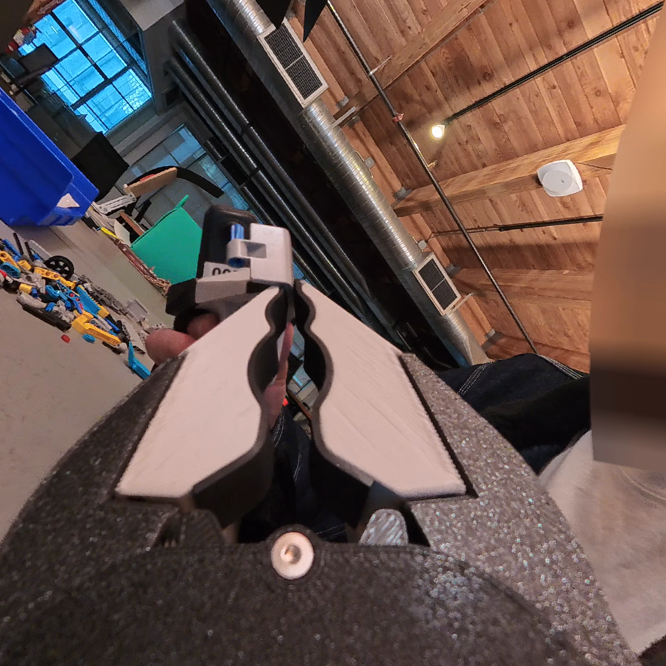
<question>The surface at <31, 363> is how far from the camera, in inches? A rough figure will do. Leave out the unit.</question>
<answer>10</answer>
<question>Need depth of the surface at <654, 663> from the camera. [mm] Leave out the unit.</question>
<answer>221</answer>
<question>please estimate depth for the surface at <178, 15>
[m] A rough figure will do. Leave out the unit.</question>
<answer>4.58</answer>
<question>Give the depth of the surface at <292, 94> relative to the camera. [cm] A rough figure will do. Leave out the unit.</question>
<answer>325</answer>
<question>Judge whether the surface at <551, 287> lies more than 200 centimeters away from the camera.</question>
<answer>yep</answer>
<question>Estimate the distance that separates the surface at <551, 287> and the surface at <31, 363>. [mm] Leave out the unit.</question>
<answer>4182</answer>
